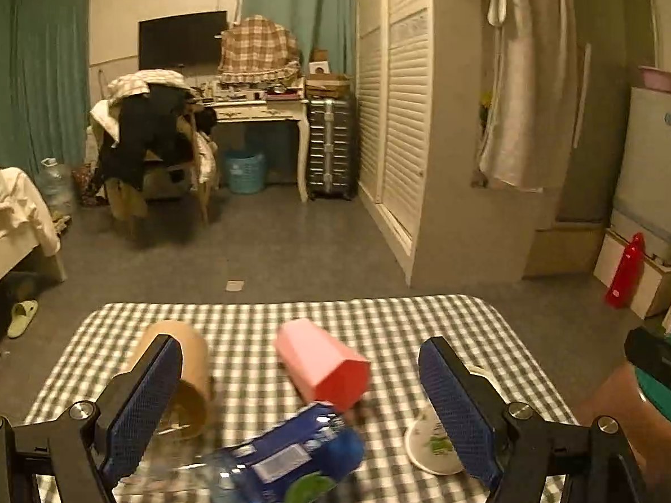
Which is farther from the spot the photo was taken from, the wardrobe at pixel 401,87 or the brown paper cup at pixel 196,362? The wardrobe
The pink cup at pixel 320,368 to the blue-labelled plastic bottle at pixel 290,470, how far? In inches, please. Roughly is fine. 4 in
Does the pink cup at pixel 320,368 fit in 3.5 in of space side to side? Yes
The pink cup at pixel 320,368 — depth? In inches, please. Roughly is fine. 11 in
